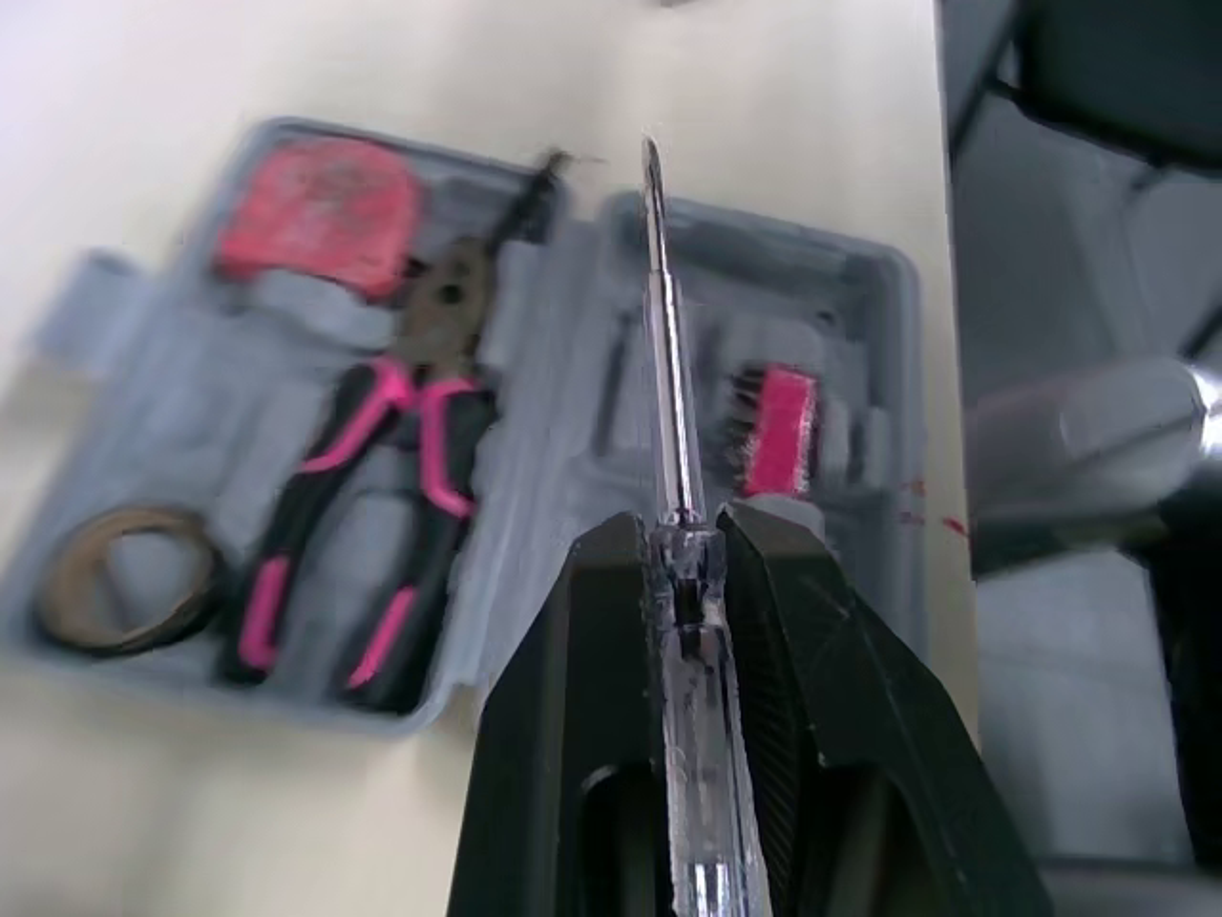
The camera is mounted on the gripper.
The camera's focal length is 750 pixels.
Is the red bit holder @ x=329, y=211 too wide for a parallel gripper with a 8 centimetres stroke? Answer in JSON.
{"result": false}
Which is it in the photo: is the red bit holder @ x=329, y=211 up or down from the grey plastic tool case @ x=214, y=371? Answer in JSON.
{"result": "up"}
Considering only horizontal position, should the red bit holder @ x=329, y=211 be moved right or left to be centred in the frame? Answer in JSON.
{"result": "right"}
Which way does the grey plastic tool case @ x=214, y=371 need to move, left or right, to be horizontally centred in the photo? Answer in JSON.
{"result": "right"}
